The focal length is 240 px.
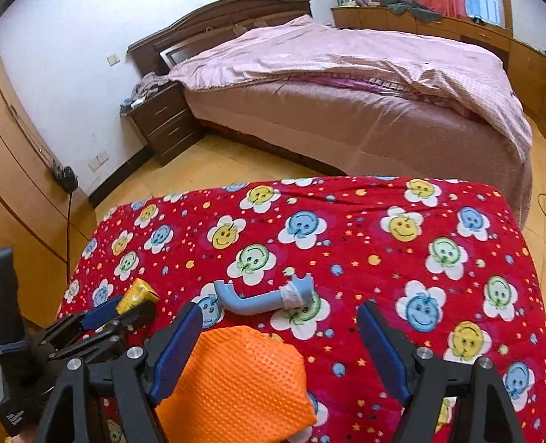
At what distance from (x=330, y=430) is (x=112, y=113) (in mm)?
2078

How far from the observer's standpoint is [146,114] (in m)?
1.34

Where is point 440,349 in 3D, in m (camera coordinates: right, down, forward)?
(0.109, 0.081, 0.109)

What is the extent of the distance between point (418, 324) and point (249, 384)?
11.4 cm

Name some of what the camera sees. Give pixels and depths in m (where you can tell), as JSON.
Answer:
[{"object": "grey-blue bent tube", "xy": [262, 302], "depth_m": 0.152}, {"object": "box", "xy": [136, 293], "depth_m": 0.181}, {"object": "orange mesh cloth", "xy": [235, 395]}]

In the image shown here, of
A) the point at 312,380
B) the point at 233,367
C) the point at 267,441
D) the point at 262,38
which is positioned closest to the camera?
the point at 267,441

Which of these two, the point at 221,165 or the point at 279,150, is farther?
the point at 221,165

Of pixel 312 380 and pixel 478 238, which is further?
pixel 478 238

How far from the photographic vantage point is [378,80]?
0.60 metres

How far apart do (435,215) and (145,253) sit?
0.30 m

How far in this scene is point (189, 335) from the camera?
9.2cm

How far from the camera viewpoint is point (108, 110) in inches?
53.99

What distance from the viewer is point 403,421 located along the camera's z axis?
0.128ft

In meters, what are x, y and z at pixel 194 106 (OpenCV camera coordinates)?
(-0.537, -0.803, 1.445)

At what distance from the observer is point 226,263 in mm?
201

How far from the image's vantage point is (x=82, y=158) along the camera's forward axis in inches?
53.95

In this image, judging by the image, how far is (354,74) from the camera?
2.144 ft

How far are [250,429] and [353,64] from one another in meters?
0.90
